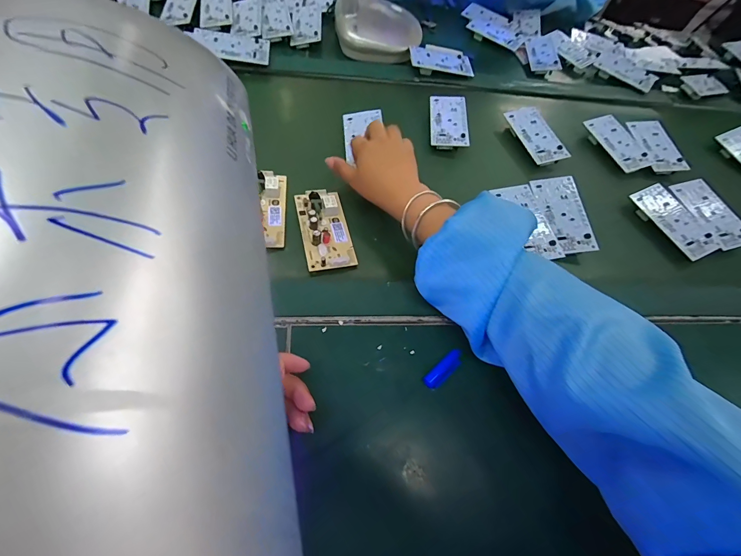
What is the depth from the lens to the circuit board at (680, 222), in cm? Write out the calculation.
Edge pixels: (642, 189), (709, 254)
True span across the view: about 13.0 cm
Span in the image = sqrt((709 - 642)^2 + (254 - 189)^2) = 93 px
Focal length: about 340 px
Distance from the camera = focal length * true span / span in the image = 340 * 13.0 / 93 = 47.5 cm
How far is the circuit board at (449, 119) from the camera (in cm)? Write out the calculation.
Edge pixels: (449, 96), (449, 149)
True span across the view: about 8.2 cm
Span in the image = 149 - 96 = 53 px
Distance from the camera = focal length * true span / span in the image = 340 * 8.2 / 53 = 52.6 cm
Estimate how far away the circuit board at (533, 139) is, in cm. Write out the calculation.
Edge pixels: (516, 109), (555, 162)
True span across the view: about 10.2 cm
Span in the image = sqrt((555 - 516)^2 + (162 - 109)^2) = 66 px
Distance from the camera = focal length * true span / span in the image = 340 * 10.2 / 66 = 52.5 cm
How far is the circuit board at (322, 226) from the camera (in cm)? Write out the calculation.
Edge pixels: (317, 189), (333, 269)
True span across the view: about 9.6 cm
Span in the image = sqrt((333 - 317)^2 + (269 - 189)^2) = 82 px
Distance from the camera = focal length * true span / span in the image = 340 * 9.6 / 82 = 39.8 cm
